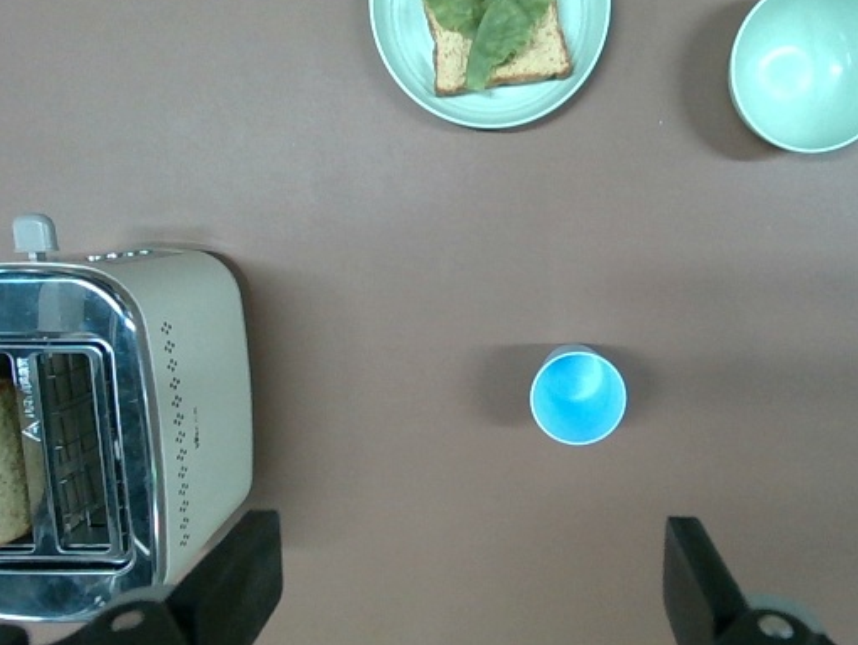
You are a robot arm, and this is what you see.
1. What's the along-axis gap between the gripper tips and the bright-blue-inside cup near (579, 391)?
429 mm or so.
2. Which direction and how far sideways to align the fingertips with the bright-blue-inside cup near (579, 391)?
68 mm to the right, more or less.
